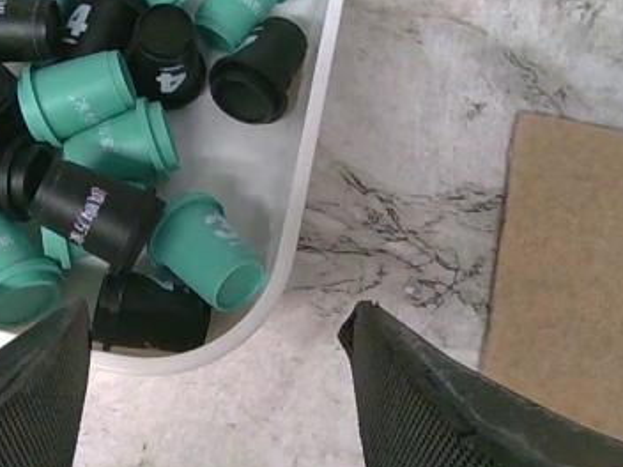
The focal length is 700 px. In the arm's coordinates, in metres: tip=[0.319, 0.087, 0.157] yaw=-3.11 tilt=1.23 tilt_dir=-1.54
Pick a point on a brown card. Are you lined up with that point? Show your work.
Brown card: at (618, 259)
Going straight down, the gripper lands at: (219, 405)
Error right in the picture ≈ 0.171 m
Error up in the picture ≈ 0.060 m
Picture right, in the arm's axes = (cos(yaw), sin(yaw)) = (cos(-3.11), sin(-3.11)) = (-1.000, -0.032)
Picture up, in the arm's axes = (-sin(yaw), cos(yaw)) = (0.032, -1.000)
Move = error right × picture right + error up × picture up = 0.171 × (-1.000, -0.032) + 0.060 × (0.032, -1.000) = (-0.169, -0.065) m
New position = tip + move = (0.319, 0.087) + (-0.169, -0.065) = (0.150, 0.022) m
Distance to move = √((-0.169)² + (-0.065)²) = 0.181 m
Lined up (within 0.02 m)? 0.181 ≥ 0.02, so no
